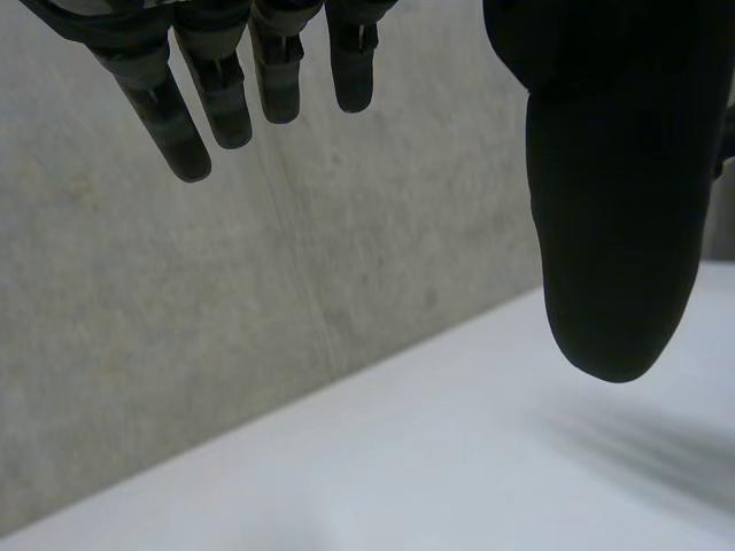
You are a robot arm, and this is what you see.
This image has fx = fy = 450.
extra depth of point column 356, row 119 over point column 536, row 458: 11.0 inches.
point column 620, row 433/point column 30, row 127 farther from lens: Point column 30, row 127.
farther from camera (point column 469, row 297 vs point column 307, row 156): Point column 469, row 297.
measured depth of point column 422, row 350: 31.1 inches.
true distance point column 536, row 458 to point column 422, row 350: 13.7 inches.
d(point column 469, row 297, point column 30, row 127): 28.4 inches.
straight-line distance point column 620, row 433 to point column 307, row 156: 22.0 inches.
